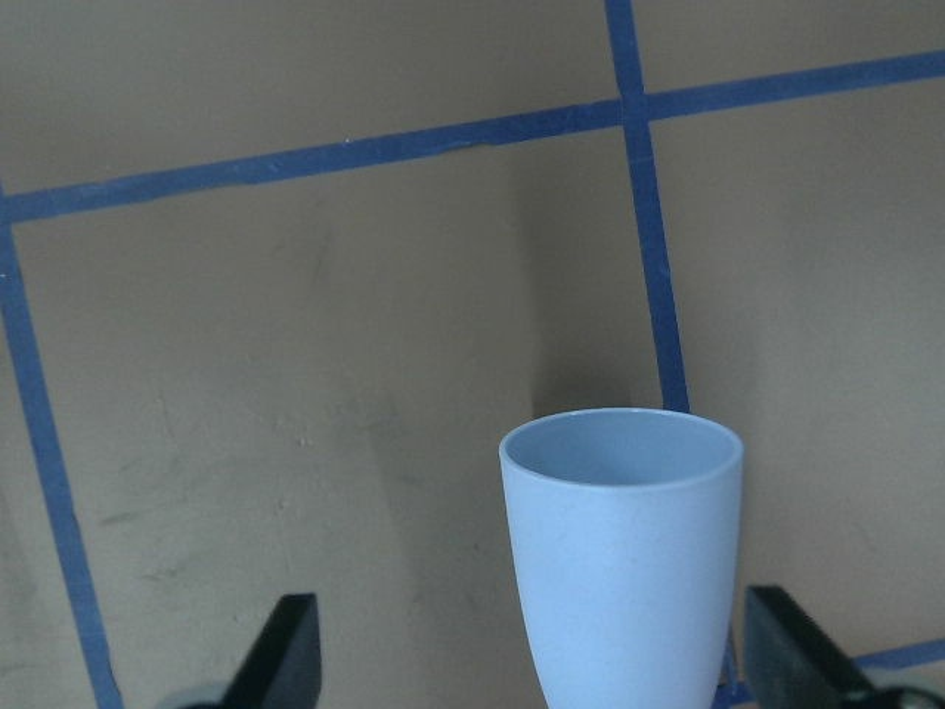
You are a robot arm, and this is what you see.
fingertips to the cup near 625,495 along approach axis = 1.4 inches
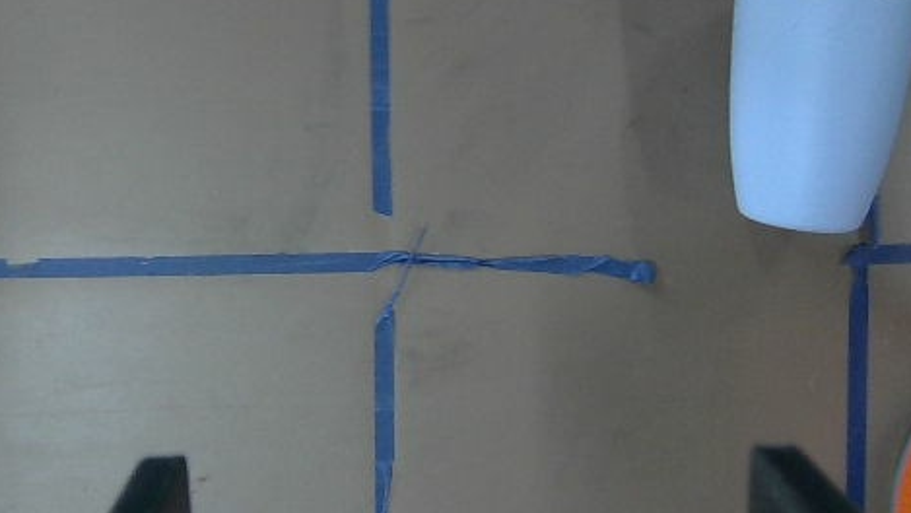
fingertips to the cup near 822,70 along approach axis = 9.2 inches
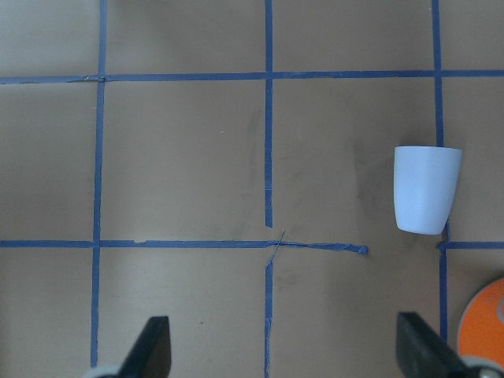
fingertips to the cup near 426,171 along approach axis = 11.4 inches
